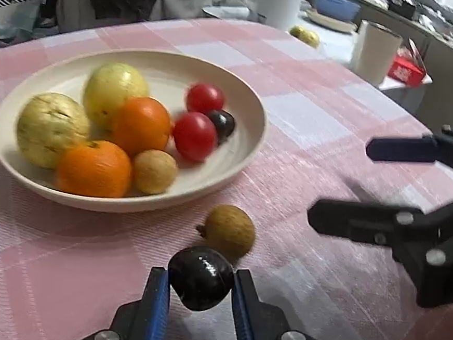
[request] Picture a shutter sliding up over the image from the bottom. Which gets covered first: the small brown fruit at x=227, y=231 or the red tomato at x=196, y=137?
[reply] The small brown fruit.
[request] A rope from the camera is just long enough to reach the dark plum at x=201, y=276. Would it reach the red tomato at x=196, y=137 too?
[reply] No.
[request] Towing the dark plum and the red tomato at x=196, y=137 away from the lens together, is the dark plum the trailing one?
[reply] Yes.
